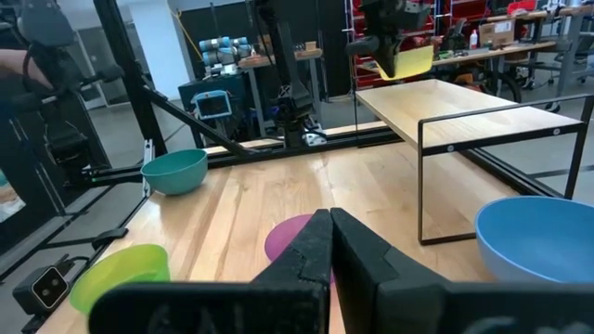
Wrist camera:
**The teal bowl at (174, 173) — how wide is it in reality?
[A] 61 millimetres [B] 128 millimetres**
[B] 128 millimetres

